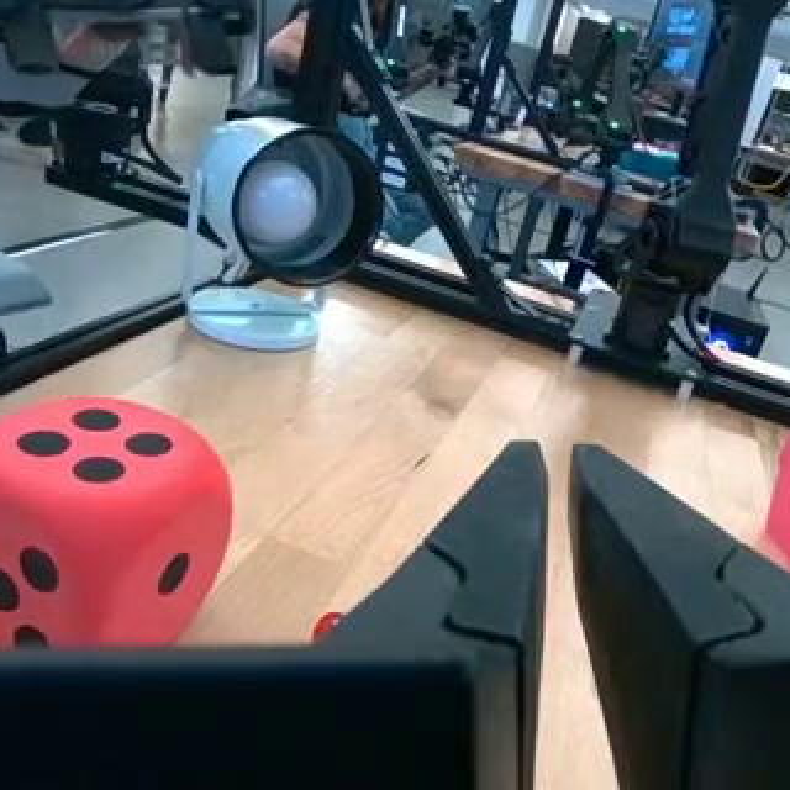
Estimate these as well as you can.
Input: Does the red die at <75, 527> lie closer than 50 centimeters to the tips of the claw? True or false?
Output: True.
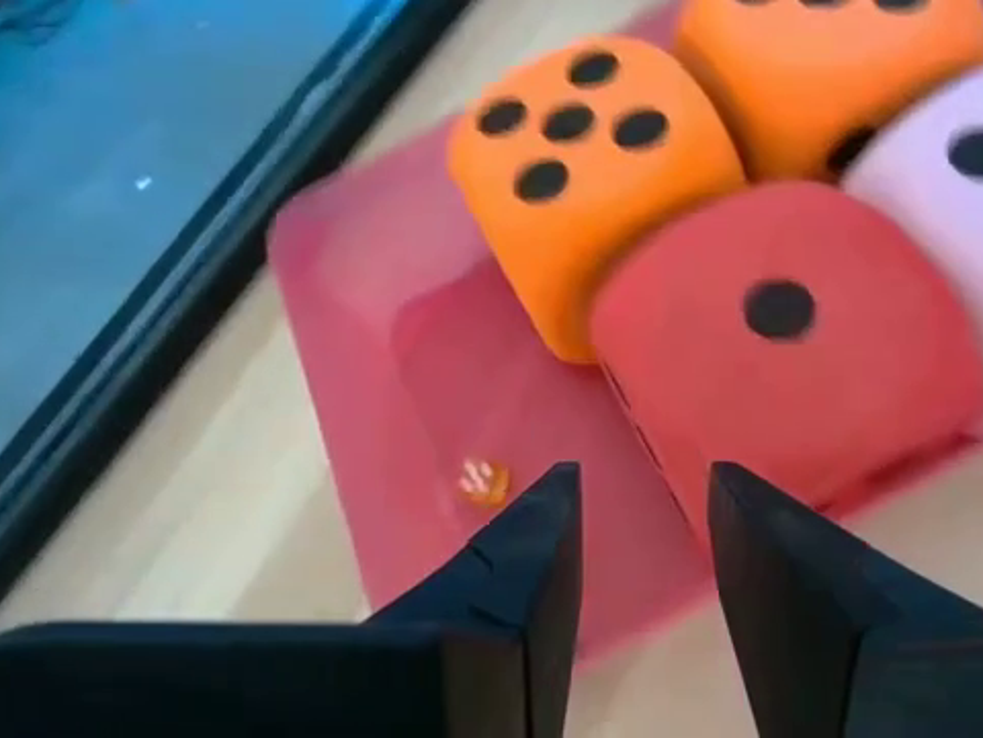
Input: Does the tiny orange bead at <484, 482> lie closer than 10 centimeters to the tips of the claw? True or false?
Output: False.
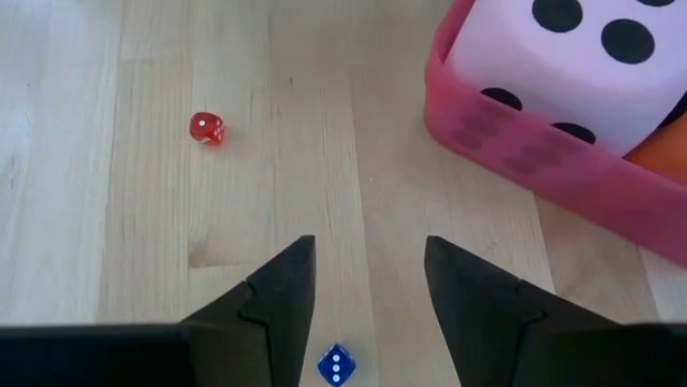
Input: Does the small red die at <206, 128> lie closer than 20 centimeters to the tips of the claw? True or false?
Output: True.
